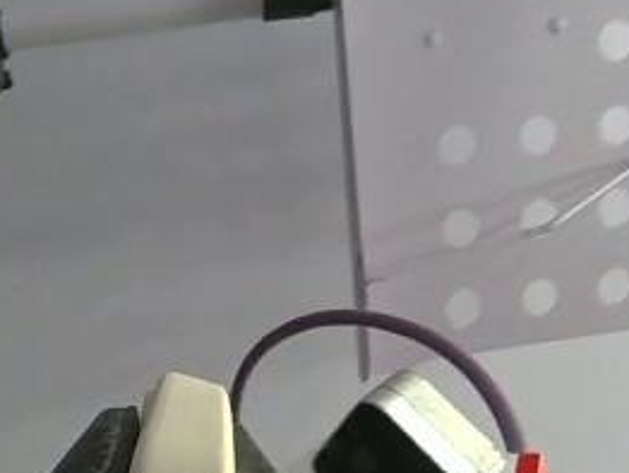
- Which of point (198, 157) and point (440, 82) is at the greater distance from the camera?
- point (198, 157)
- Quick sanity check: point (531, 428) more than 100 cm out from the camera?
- nope
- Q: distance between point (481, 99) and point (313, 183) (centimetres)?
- 27.9 cm
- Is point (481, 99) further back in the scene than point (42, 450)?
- nope
